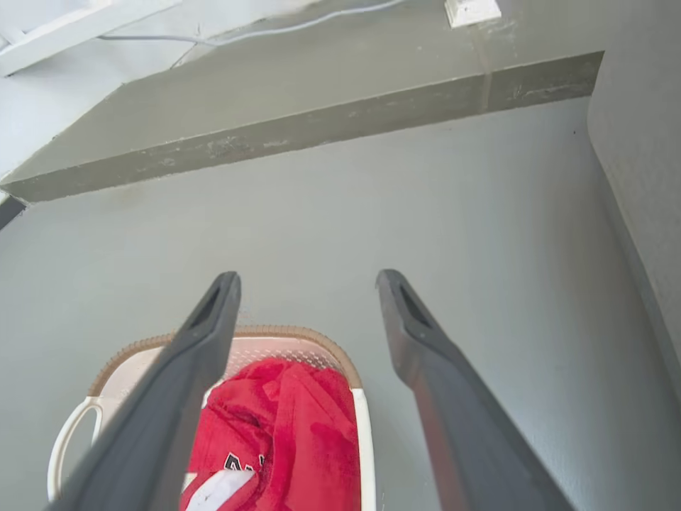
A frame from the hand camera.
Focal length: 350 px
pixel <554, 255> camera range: 0.43 meters
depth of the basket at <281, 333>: 0.31 meters
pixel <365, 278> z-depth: 0.47 meters
